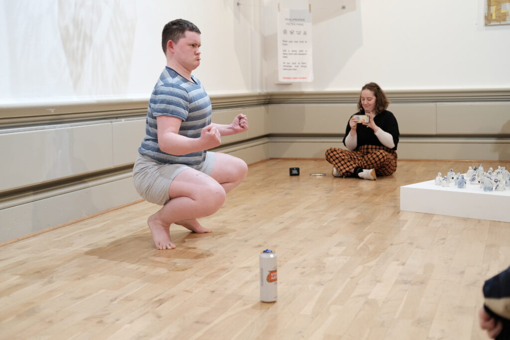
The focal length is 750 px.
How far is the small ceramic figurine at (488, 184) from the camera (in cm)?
451.2
